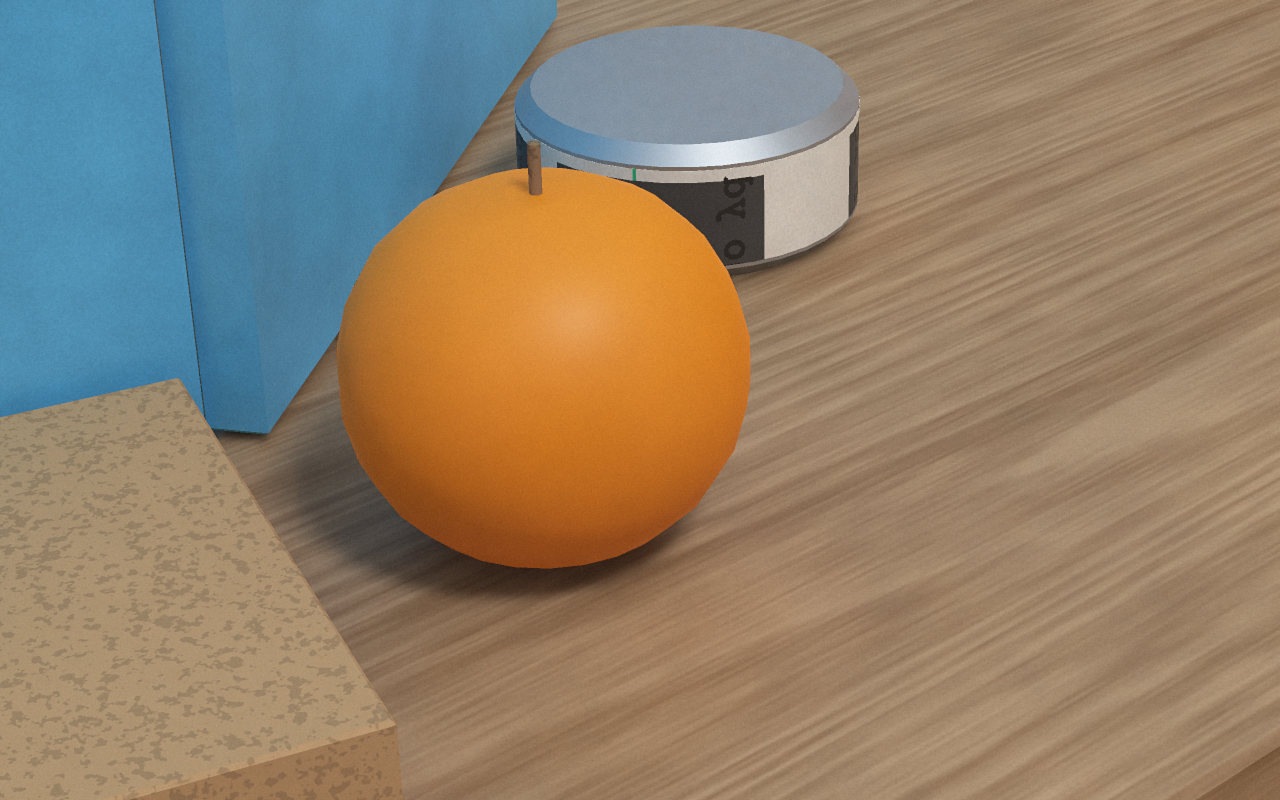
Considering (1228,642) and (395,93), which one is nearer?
(1228,642)

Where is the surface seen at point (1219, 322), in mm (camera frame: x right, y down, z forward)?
(133, -18, 591)

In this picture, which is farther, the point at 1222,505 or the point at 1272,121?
the point at 1272,121

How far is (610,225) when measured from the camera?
47.6 cm

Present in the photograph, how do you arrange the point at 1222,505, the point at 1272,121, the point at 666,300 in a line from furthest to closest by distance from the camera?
1. the point at 1272,121
2. the point at 1222,505
3. the point at 666,300

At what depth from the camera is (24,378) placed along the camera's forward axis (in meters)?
0.526

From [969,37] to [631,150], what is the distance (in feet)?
0.606

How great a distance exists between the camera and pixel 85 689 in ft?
1.435

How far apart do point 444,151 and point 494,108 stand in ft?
0.176

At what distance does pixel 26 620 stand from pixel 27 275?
89 millimetres

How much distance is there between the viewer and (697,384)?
1.558 ft

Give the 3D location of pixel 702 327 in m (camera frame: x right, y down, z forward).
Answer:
(0.012, -0.013, 0.477)

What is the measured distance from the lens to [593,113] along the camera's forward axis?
0.617m

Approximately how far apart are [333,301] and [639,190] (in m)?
0.114

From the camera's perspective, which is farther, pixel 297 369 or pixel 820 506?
pixel 297 369

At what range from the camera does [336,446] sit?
0.551m

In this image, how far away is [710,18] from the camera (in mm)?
769

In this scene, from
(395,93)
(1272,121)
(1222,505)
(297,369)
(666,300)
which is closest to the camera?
(666,300)

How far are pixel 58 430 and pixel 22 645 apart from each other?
76 millimetres

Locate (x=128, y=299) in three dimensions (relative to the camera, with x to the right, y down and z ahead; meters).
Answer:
(-0.105, -0.021, 0.528)

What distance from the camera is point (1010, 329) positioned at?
590mm

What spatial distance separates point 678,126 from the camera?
609mm

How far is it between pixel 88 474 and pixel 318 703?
3.69 inches
